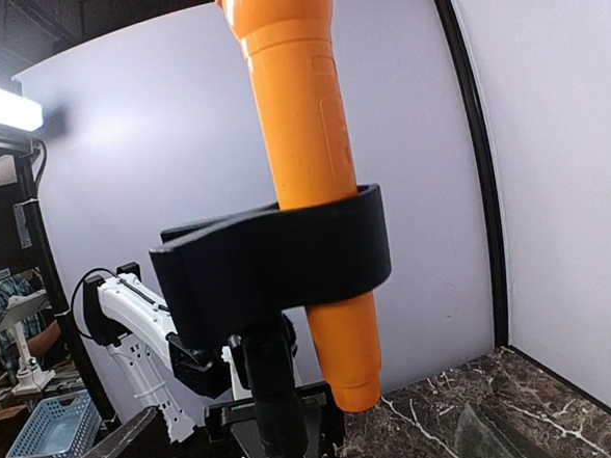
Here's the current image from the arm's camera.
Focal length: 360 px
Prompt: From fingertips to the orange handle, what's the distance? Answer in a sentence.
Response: The straight-line distance between the gripper tips and the orange handle is 0.124 meters.

